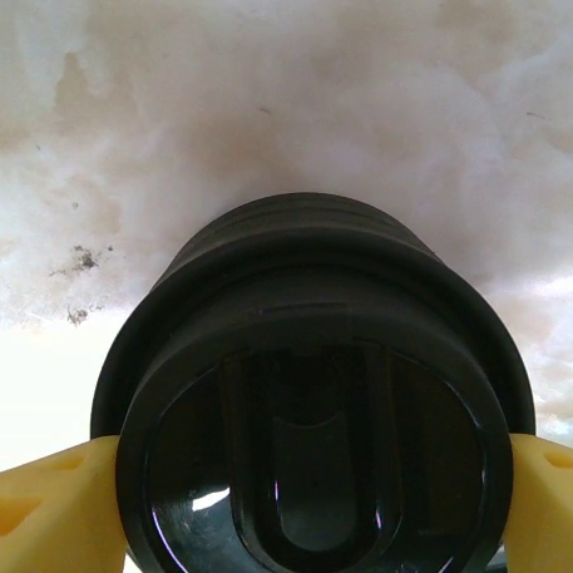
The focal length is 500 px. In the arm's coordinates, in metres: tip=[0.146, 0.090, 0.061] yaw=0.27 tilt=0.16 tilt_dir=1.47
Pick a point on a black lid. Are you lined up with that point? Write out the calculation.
Black lid: at (316, 425)
Going straight down, the gripper lands at: (315, 463)
Error right in the image ≈ 0.000 m
Error up in the image ≈ 0.014 m
Image right, in the arm's axes = (cos(yaw), sin(yaw)) = (cos(0.27), sin(0.27)) = (0.964, 0.267)
Image up, in the arm's axes = (-sin(yaw), cos(yaw)) = (-0.267, 0.964)
Move = error right * image right + error up * image up = 0.000 * (0.964, 0.267) + 0.014 * (-0.267, 0.964) = (-0.004, 0.013) m
Target = tip + move = (0.146, 0.090) + (-0.004, 0.013) = (0.142, 0.103) m
Distance to move = sqrt((-0.004)^2 + 0.013^2) = 0.014 m
Lined up (within 0.02 m)? 0.014 < 0.02, so yes
